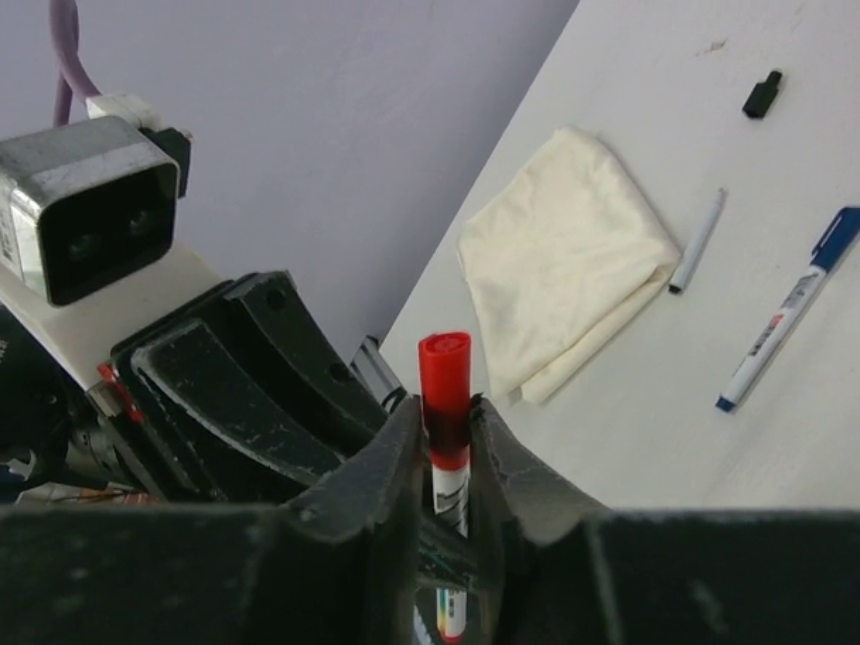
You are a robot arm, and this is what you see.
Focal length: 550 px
Suppose someone at the camera is told the white pen at column 681, row 279 is rightward of the blue-capped pen at column 843, row 229. Were they told the truth? no
With the origin at the blue-capped pen at column 843, row 229 and x increasing to the right in the image, is the white pen at column 681, row 279's x coordinate positive or negative? negative
